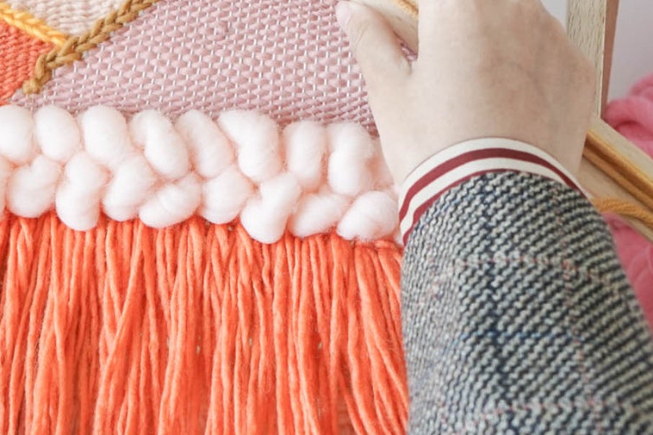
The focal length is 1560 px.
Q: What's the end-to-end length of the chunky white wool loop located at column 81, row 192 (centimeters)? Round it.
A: Physically, the chunky white wool loop located at column 81, row 192 is about 4 cm in length.
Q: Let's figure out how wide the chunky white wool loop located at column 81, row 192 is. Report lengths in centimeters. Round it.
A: The chunky white wool loop located at column 81, row 192 is roughly 2 cm across.
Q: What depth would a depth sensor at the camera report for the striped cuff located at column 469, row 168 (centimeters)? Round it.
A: The range from the camera to the striped cuff located at column 469, row 168 is 69 cm.
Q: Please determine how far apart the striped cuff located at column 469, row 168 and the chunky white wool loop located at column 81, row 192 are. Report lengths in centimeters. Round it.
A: The straight-line distance between the striped cuff located at column 469, row 168 and the chunky white wool loop located at column 81, row 192 is 21 cm.
